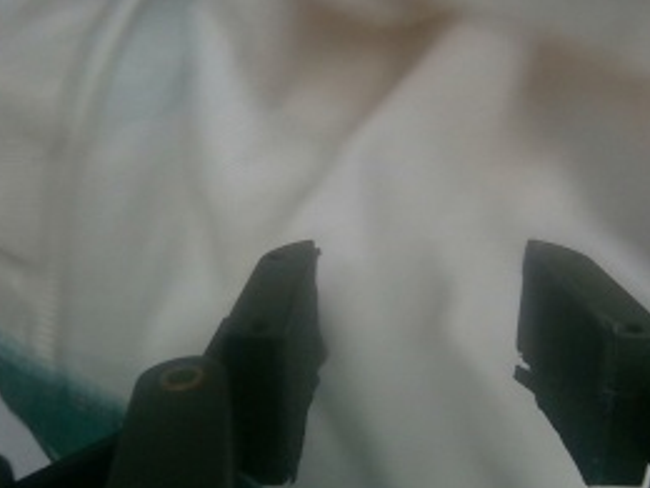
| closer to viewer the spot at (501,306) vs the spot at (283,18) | The spot at (501,306) |
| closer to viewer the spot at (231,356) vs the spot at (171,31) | The spot at (231,356) |
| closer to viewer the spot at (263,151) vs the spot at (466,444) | The spot at (466,444) |
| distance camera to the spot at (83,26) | 214 mm |
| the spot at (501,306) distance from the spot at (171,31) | 156 mm |
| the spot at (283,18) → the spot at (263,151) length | 53 mm |
